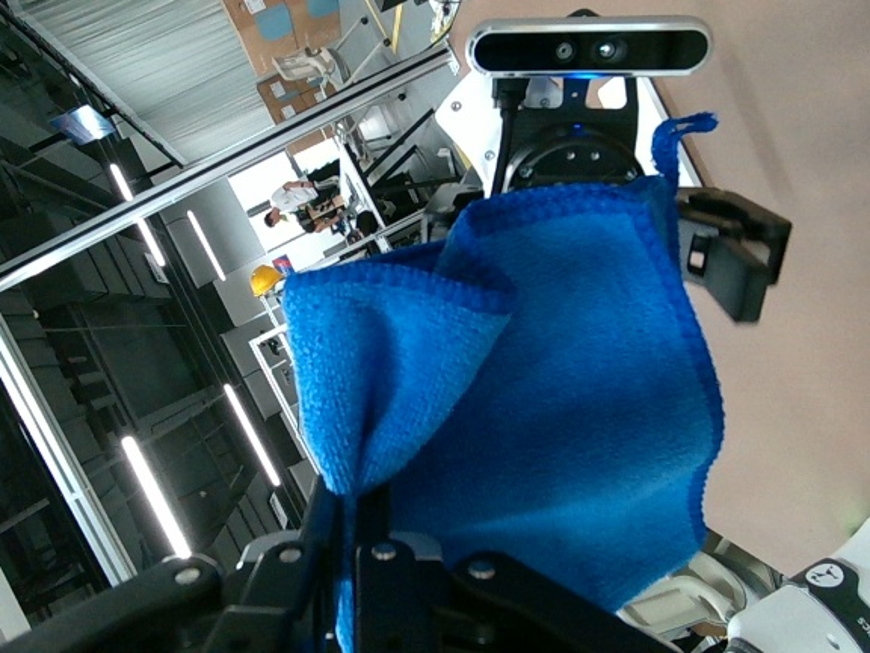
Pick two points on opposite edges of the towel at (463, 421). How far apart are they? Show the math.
Actual span ≈ 10.9 cm
Edges: (311, 452), (714, 371)
Span in the image = sqrt((714 - 311)^2 + (452 - 371)^2) = 411 px
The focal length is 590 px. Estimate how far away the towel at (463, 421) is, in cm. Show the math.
Distance = focal length * actual span / span in the image = 590 * 10.9 / 411 = 15.6 cm
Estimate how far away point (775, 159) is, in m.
0.60
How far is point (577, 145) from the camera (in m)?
0.29
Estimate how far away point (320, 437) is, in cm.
14.0
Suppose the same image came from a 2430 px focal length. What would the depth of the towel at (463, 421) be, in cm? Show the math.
Distance = focal length * actual span / span in the image = 2430 * 10.9 / 411 = 64.4 cm
